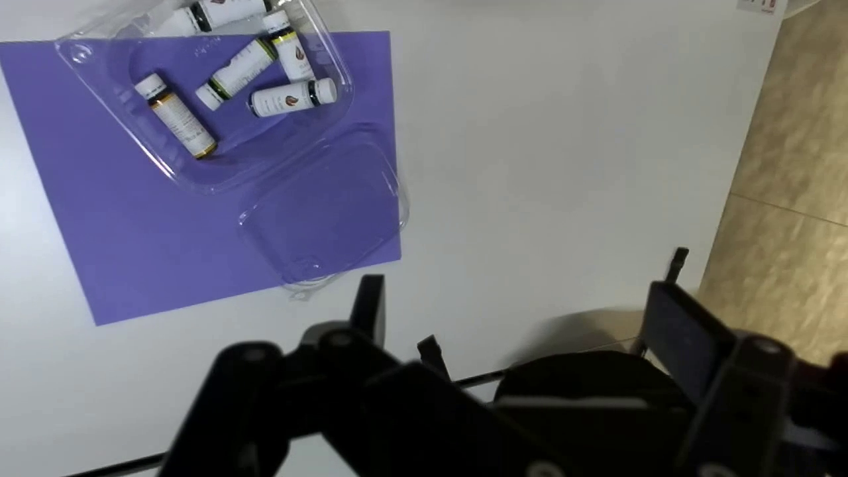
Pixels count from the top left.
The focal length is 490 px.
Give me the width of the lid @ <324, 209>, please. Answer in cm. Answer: Looks like 17.5 centimetres.
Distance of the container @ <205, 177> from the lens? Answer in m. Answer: I'd say 0.475 metres.
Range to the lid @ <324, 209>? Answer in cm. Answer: Maybe 54.0 centimetres.
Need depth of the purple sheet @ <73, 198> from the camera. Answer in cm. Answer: I'd estimate 43.5 centimetres.
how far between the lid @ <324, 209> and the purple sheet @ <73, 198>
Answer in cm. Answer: Around 22.8 centimetres, point to point.
